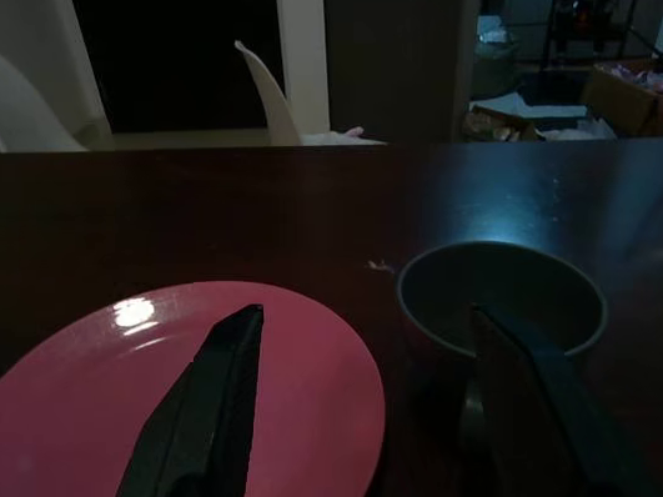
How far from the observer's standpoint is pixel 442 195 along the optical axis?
0.457 metres

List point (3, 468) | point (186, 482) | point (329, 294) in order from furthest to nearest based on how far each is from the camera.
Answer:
point (329, 294) → point (3, 468) → point (186, 482)

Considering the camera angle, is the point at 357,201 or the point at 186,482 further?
the point at 357,201

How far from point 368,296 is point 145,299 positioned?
0.469 ft

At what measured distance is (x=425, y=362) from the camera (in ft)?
0.753

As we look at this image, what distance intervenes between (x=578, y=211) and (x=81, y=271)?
0.393m

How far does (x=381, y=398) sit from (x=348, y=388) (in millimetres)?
18

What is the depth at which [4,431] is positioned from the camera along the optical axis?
24.0cm

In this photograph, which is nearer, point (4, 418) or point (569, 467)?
point (569, 467)

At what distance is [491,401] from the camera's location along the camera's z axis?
0.097 meters

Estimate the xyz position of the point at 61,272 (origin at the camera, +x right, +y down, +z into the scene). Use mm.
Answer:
(-205, 19, 379)

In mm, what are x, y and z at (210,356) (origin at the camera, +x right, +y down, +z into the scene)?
(-20, 18, 82)

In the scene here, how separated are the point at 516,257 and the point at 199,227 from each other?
26.8 centimetres

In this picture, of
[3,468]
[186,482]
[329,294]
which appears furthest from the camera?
[329,294]

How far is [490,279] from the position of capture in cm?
27.3

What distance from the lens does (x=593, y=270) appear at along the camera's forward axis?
35.1cm

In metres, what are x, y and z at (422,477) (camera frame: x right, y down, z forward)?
(0.039, 0.098, 0.218)

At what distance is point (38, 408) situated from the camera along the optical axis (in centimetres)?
25.5

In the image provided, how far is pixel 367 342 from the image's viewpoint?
289mm

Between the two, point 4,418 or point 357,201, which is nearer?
point 4,418

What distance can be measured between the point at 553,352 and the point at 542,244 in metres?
0.324

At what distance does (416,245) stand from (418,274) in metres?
0.131

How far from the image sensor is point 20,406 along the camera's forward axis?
0.832 ft
